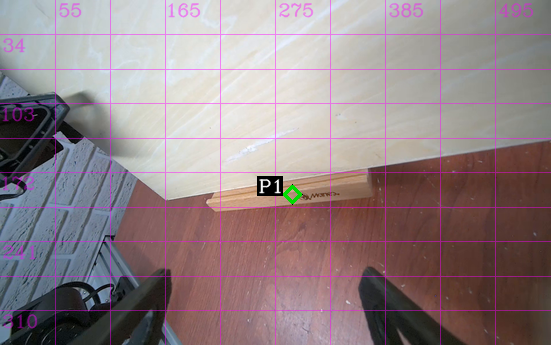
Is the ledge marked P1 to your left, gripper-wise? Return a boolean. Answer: false
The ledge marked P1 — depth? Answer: 211 millimeters
